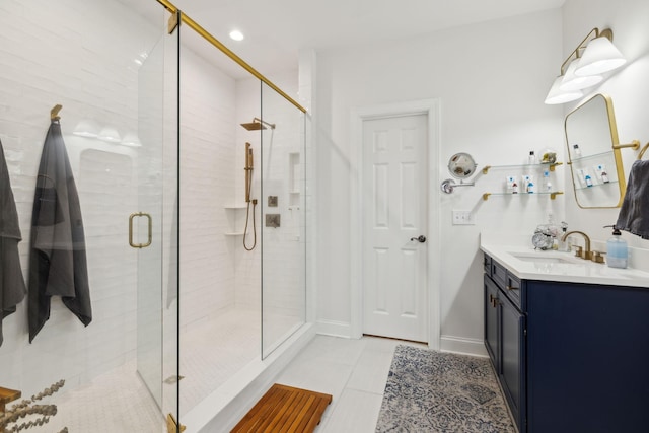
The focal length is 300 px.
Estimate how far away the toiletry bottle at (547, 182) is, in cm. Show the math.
Edge pixels: (546, 170), (547, 191)
Real size ≈ 16.5 cm
Apparent size = sqrt((547 - 546)^2 + (191 - 170)^2) = 21 px
Distance = focal length * real size / apparent size = 300 * 16.5 / 21 = 235.7 cm
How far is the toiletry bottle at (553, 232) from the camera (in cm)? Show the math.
Edge pixels: (548, 213), (557, 248)
Real size ≈ 26.2 cm
Apparent size = sqrt((557 - 548)^2 + (248 - 213)^2) = 36 px
Distance = focal length * real size / apparent size = 300 * 26.2 / 36 = 218.3 cm
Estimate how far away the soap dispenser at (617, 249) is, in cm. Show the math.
Edge pixels: (614, 225), (612, 267)
Real size ≈ 22.3 cm
Apparent size = sqrt((614 - 612)^2 + (267 - 225)^2) = 42 px
Distance = focal length * real size / apparent size = 300 * 22.3 / 42 = 159.3 cm
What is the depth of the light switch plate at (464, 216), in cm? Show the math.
Edge pixels: (452, 217), (474, 217)
Real size ≈ 19.0 cm
Apparent size = 474 - 452 = 22 px
Distance = focal length * real size / apparent size = 300 * 19.0 / 22 = 259.1 cm
